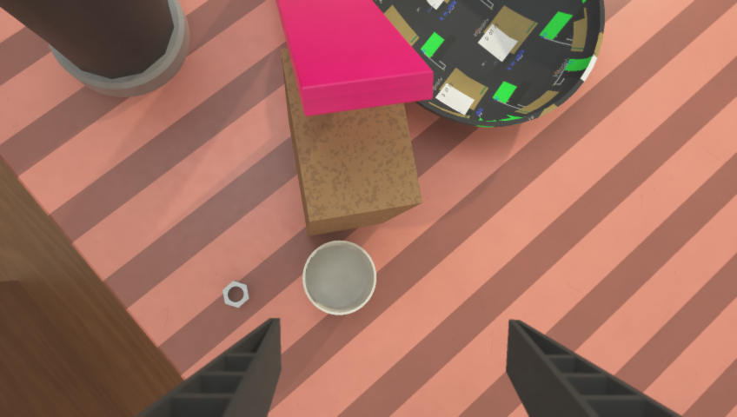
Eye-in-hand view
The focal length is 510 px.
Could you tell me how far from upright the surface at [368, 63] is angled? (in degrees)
42 degrees
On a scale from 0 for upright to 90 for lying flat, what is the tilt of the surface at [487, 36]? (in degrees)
90 degrees
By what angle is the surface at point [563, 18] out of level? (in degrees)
43 degrees
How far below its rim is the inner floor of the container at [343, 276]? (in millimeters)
33 mm
